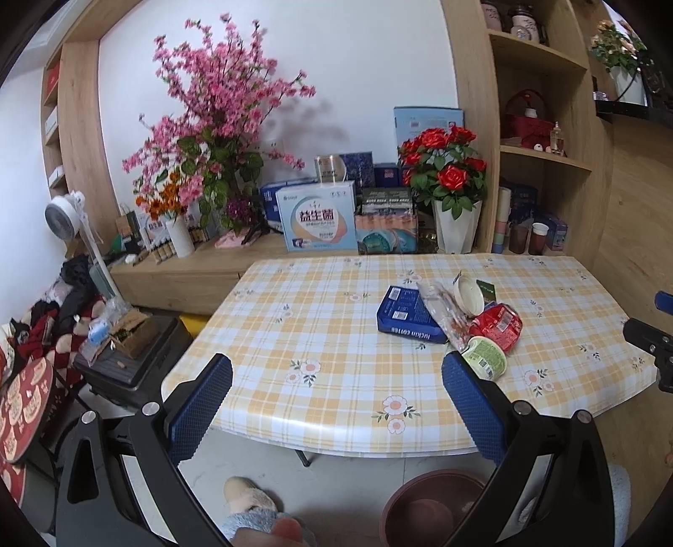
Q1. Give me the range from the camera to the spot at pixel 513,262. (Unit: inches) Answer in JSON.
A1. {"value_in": 26.8}

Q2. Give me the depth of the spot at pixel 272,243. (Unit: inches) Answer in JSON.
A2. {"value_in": 42.5}

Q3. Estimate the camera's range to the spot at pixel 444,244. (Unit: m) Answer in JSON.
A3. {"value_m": 0.810}

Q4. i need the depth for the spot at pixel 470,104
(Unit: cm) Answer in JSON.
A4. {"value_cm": 66.9}

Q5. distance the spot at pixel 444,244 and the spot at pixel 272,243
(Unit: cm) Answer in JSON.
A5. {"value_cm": 69.1}

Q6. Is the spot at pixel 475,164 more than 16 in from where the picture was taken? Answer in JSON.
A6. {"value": true}

